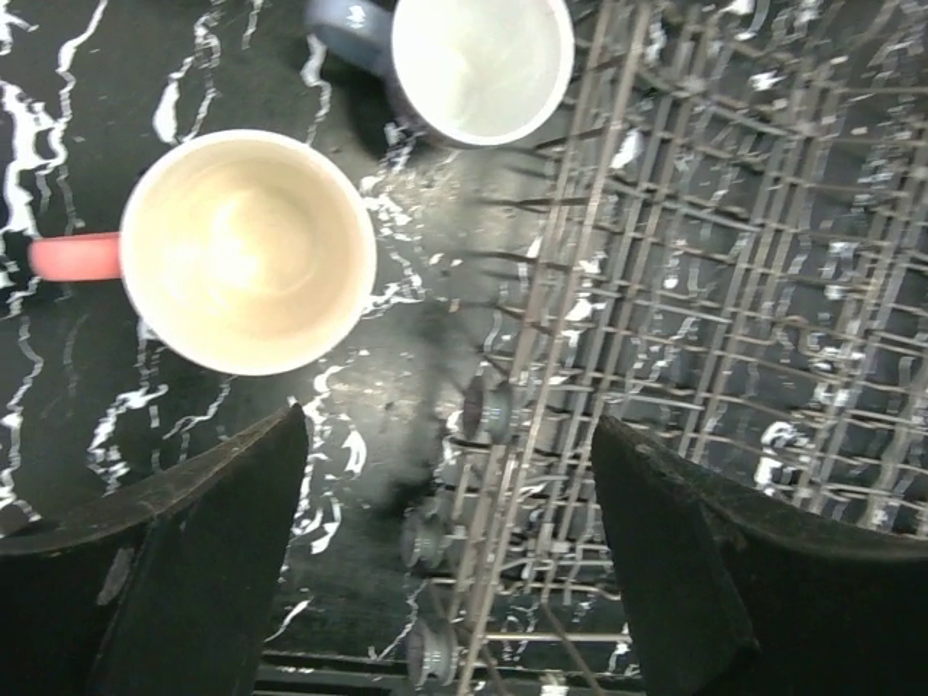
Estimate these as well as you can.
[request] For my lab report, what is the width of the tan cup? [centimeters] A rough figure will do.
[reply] 8 centimeters.
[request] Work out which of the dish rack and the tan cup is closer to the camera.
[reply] The tan cup.
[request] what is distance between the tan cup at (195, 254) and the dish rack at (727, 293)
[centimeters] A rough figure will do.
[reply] 31 centimeters.
